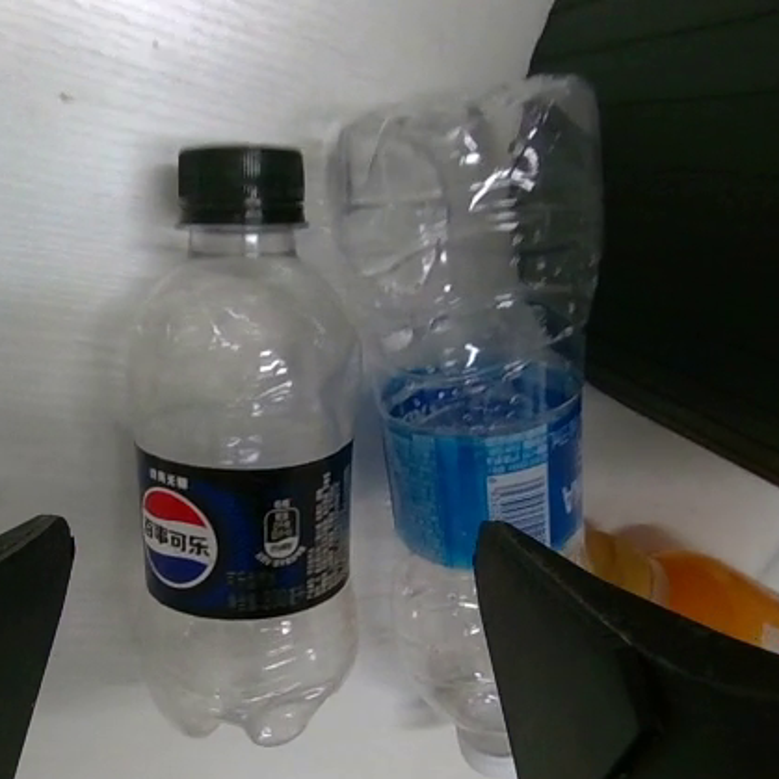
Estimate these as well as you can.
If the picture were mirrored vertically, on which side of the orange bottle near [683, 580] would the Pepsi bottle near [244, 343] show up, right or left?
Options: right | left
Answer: left
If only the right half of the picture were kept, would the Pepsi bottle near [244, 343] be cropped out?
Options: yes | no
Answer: yes
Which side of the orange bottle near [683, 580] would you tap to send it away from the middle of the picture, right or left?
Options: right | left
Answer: left
